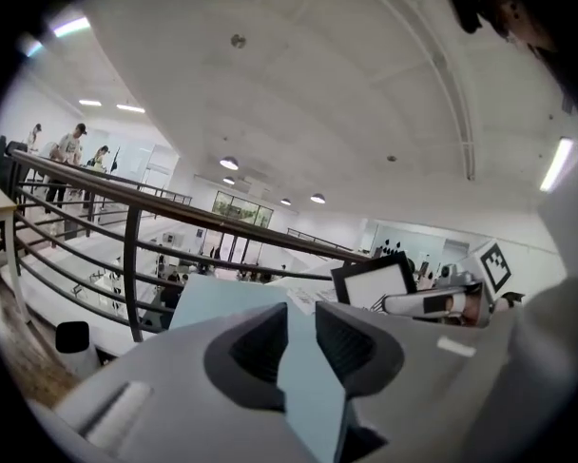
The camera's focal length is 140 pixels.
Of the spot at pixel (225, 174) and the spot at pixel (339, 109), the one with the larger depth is the spot at pixel (225, 174).
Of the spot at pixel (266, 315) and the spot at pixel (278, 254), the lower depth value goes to the spot at pixel (266, 315).
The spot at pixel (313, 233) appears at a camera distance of 6.27 m.
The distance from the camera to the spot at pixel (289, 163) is 4.85 m.
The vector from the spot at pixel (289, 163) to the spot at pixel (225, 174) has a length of 2.99 m.
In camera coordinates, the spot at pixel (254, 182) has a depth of 6.06 m.
